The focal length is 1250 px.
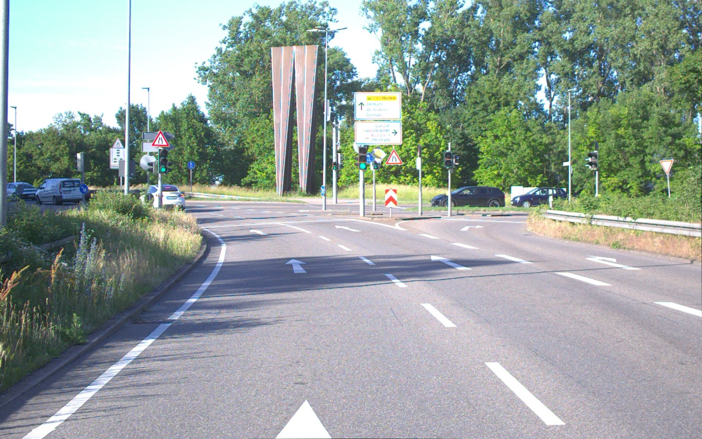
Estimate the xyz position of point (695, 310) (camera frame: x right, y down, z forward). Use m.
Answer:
(4.37, 1.19, 15.81)

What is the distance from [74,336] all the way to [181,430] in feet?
15.0

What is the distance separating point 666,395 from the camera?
9.29m

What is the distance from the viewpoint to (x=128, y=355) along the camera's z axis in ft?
38.4

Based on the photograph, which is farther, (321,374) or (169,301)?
(169,301)

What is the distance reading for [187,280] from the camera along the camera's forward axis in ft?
70.3

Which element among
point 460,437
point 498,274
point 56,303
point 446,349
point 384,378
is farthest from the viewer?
point 498,274

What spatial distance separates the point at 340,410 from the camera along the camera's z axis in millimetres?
8741

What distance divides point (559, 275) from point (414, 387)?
40.9 ft

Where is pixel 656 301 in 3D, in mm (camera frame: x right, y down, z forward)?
(4192, 1162, 17034)

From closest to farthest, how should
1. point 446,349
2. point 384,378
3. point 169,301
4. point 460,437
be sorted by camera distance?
point 460,437
point 384,378
point 446,349
point 169,301

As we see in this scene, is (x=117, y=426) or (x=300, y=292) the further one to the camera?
(x=300, y=292)

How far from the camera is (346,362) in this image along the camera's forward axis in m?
11.0

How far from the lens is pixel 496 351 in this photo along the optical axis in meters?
11.8

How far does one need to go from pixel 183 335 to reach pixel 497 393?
480 centimetres

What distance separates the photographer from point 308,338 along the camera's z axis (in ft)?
42.6

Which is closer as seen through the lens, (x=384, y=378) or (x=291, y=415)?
(x=291, y=415)

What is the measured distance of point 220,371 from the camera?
10603 mm

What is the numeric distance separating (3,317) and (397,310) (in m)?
6.52

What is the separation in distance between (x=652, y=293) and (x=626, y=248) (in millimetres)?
13015

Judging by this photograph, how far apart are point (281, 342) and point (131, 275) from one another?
4.28 metres

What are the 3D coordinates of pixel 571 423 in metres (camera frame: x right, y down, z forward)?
(1.46, 1.35, 8.19)

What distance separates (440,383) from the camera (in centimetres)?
997
